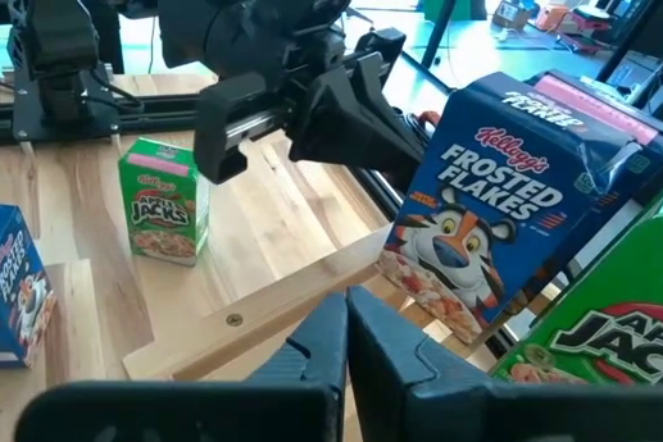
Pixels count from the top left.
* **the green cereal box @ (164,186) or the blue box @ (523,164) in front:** the blue box
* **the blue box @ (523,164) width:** 74 mm
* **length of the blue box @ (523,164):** 126 mm
